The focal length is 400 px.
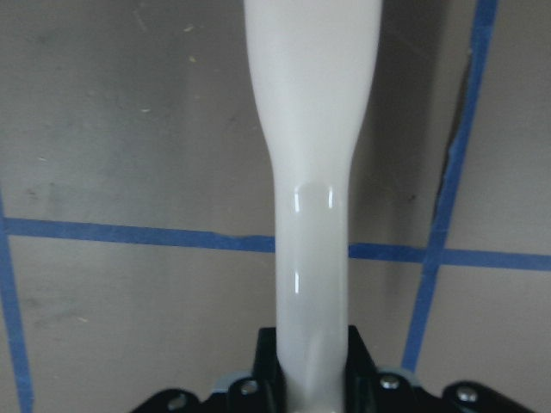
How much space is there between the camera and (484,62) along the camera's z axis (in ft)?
0.606

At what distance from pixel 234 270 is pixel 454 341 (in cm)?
13.9

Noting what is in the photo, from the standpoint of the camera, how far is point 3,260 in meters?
0.219

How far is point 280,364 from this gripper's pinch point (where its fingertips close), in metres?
0.030

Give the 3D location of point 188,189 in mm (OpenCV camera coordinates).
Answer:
(-45, -10, 207)

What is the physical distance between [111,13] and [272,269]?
0.487 ft

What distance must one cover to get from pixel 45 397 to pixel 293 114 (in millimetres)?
248

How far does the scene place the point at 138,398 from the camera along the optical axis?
25.4 cm

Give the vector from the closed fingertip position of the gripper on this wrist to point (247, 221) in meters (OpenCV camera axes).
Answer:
(-0.028, -0.051, 0.053)

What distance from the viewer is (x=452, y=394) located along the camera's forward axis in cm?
10.5

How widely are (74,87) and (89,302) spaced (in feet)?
0.391

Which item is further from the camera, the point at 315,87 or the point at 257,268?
the point at 257,268

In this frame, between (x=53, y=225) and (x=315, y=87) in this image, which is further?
(x=53, y=225)

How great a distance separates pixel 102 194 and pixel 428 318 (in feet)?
0.641

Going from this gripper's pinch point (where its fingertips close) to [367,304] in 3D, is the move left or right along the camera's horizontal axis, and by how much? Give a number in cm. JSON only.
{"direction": "right", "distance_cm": 4.0}

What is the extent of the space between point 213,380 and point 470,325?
6.28 inches

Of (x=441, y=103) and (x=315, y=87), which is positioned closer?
(x=315, y=87)

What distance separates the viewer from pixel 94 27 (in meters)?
0.180

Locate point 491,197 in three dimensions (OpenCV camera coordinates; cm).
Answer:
(11.3, -0.6, 20.9)

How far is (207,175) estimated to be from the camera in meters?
0.205

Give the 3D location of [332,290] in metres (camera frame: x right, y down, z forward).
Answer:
(0.018, 0.027, 0.130)

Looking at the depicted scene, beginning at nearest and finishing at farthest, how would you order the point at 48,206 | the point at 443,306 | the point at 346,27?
1. the point at 346,27
2. the point at 48,206
3. the point at 443,306

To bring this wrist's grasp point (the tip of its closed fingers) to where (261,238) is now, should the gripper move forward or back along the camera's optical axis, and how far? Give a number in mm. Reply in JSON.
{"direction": "forward", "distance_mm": 56}

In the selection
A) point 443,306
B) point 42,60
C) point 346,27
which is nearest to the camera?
point 346,27

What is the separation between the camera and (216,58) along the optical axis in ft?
0.609

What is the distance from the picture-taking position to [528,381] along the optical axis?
0.828 feet

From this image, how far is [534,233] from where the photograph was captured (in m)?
0.217
